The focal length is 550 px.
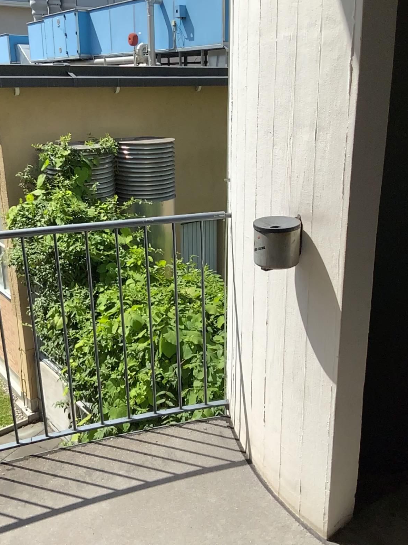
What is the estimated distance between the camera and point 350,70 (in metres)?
1.54

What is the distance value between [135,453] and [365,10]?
1.96 meters

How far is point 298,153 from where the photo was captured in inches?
69.6

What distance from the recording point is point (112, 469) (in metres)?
2.36

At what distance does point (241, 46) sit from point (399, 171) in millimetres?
2199

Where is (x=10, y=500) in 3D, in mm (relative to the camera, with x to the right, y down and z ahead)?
(-761, 898, 2207)

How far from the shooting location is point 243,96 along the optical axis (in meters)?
2.05

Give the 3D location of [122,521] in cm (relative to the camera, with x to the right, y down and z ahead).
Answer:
(-31, 93, 211)

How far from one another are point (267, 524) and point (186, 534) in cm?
30

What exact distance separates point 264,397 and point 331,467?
38 cm

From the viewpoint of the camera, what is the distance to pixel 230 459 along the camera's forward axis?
2.43 metres

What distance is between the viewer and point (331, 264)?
174 centimetres

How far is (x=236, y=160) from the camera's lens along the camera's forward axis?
217 cm

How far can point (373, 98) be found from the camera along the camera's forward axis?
1.58 m

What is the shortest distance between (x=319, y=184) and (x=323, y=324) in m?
0.45

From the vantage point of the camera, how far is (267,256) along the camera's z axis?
1784 mm

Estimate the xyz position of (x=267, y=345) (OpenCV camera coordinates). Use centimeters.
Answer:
(24, 28, 214)

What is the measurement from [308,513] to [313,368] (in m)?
0.59
